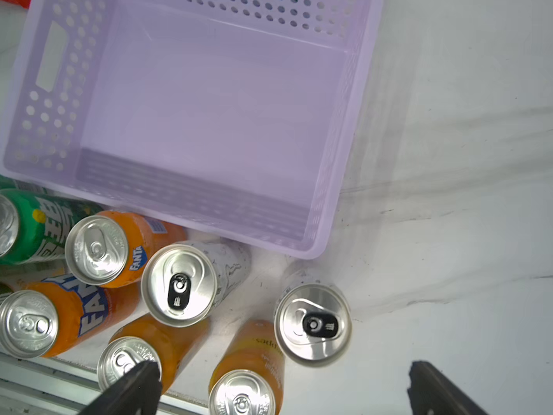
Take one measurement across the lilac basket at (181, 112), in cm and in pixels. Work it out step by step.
Real size ≈ 34.5 cm
Edge pixels: (19, 48), (355, 128)
Size in the image = √((355 - 19)² + (128 - 48)²) = 345 px
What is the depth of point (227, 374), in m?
0.211
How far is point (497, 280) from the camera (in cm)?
31.7
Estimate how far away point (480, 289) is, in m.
0.318
